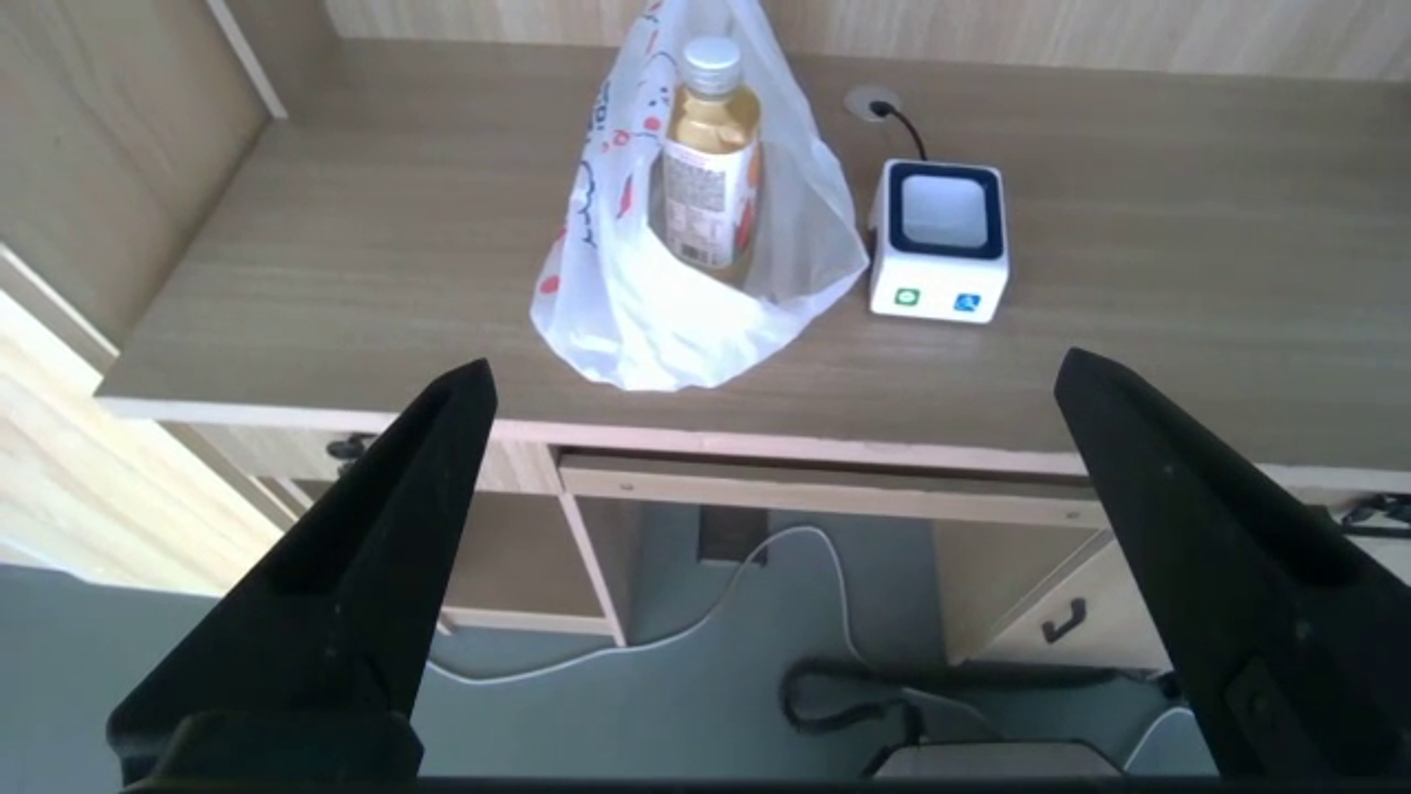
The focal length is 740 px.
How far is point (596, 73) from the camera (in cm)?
75.3
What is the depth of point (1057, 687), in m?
1.097
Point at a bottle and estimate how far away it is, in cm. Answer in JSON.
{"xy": [713, 133], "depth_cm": 48.5}
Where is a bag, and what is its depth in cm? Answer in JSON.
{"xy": [653, 329], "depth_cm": 47.4}
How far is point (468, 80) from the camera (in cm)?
74.6
